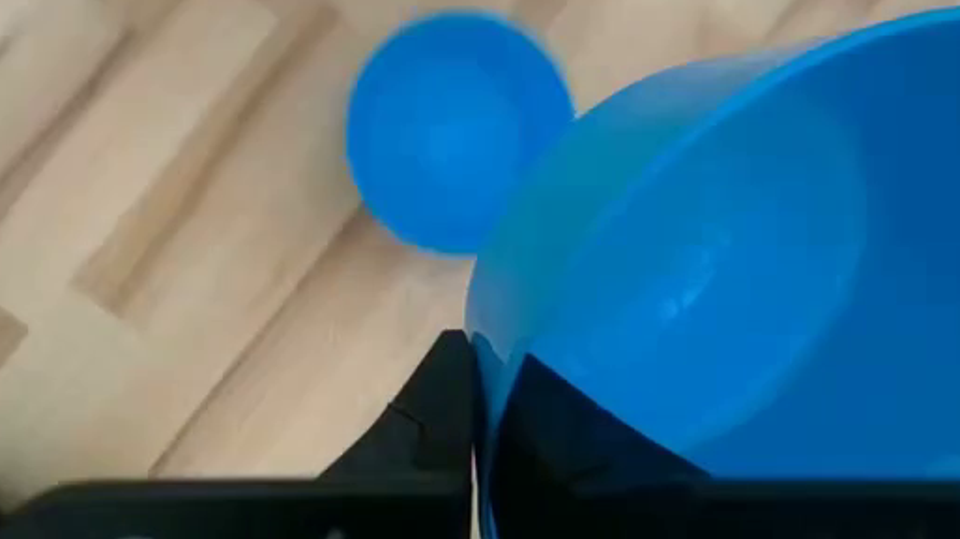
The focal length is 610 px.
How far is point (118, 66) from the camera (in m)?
0.303
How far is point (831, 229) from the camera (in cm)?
13.5
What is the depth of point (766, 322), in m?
0.145
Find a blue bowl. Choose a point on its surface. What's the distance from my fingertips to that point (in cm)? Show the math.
Where the fingertips would meet: pixel (478, 364), depth ≈ 11.0 cm
Blue bowl: pixel (461, 111), depth ≈ 34.1 cm
Forward = object depth - fingertip depth = 34.1 - 11.0 = 23.1 cm
Right of the fingertips ≈ 1.2 cm
Down from the fingertips ≈ -10.2 cm
Total distance = √(forward² + right² + down²) = √(23.1² + 1.2² + (-10.2)²) = 25.3 cm
